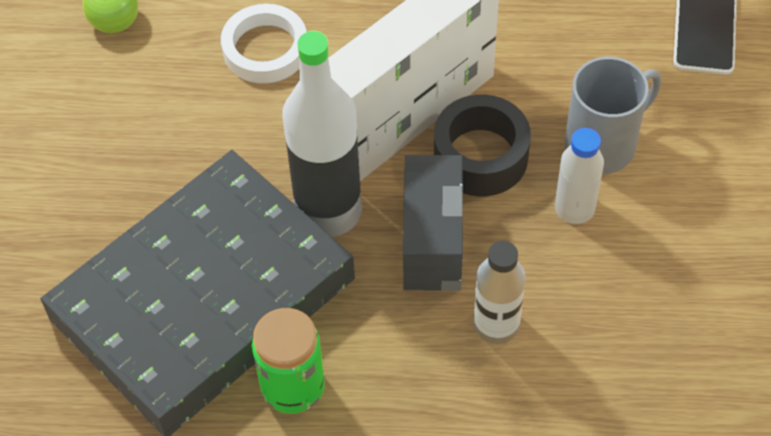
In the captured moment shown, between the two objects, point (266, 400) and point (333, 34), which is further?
point (333, 34)

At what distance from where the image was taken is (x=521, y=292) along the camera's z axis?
1.542 m

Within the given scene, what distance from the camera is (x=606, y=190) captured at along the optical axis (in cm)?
171.6

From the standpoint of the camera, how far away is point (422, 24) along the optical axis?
163.7cm

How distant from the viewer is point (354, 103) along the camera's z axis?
1598 mm

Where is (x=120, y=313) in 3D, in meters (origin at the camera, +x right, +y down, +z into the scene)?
(-0.280, 0.101, 1.585)

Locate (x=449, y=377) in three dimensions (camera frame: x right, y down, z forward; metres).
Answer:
(0.068, 0.169, 1.595)

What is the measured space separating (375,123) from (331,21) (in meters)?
0.242

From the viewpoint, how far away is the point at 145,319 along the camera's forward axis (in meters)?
1.581

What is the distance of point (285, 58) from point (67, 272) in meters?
0.366

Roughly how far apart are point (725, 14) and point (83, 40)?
788 mm

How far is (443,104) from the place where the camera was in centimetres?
175.5

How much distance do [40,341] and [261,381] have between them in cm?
26.4

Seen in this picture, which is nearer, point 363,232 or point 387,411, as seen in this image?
point 387,411

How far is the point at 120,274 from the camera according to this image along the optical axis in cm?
161.0

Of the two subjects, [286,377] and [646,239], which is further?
[646,239]

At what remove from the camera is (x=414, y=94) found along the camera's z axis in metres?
1.686
